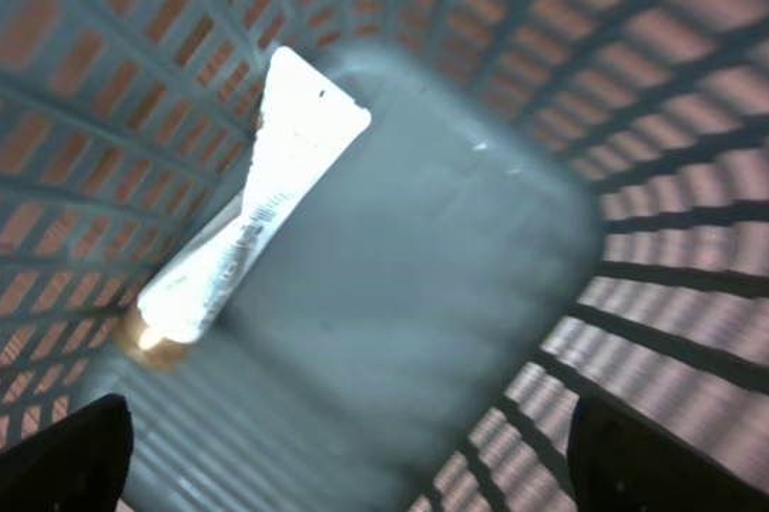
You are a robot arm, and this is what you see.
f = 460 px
Operator: How much approach distance remains between the fingertips and the basket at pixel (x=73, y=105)?
Robot: ~11.6 centimeters
Operator: Compared with the jaws, is the basket on the left or the right?
Robot: left
